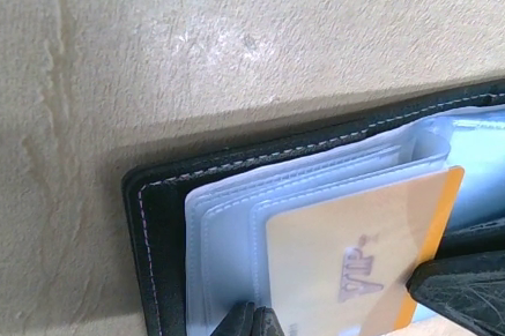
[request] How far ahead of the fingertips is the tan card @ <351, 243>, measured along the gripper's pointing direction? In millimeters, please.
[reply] about 11 mm
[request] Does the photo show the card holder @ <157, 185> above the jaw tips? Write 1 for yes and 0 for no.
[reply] 1
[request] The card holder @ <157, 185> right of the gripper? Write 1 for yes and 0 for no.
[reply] 0
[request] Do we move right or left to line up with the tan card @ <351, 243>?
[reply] right
